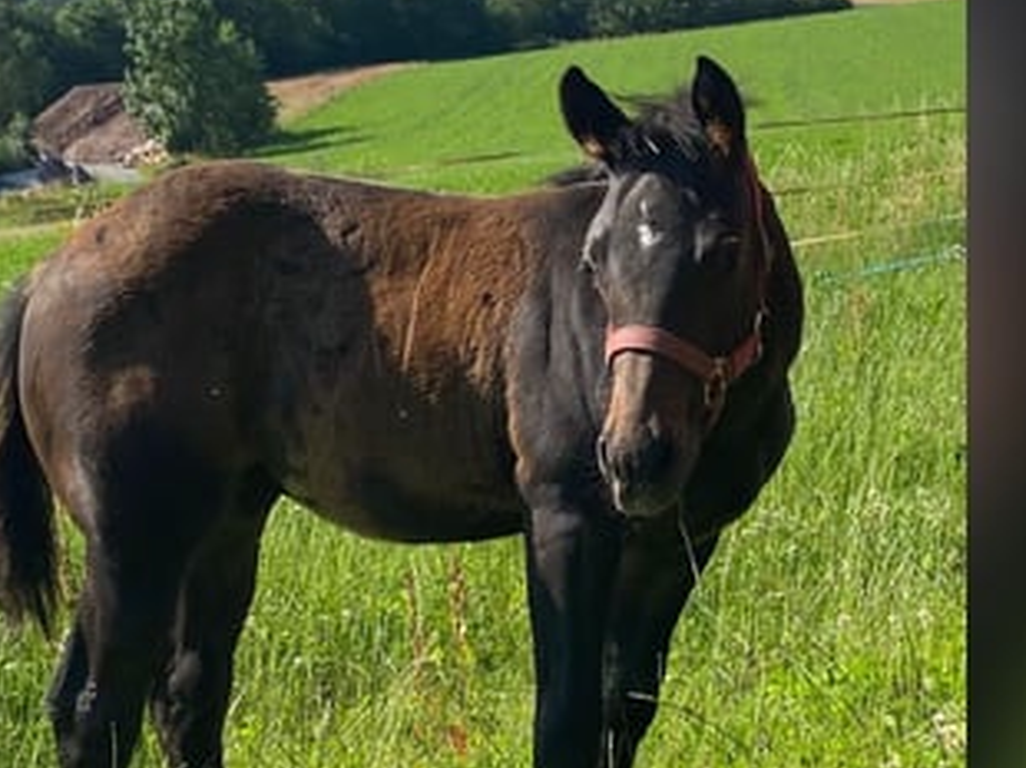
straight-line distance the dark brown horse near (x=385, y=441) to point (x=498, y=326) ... 26 cm
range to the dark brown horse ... 362 cm
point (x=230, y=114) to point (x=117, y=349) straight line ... 41 cm
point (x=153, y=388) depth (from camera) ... 362 cm
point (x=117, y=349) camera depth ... 364 cm
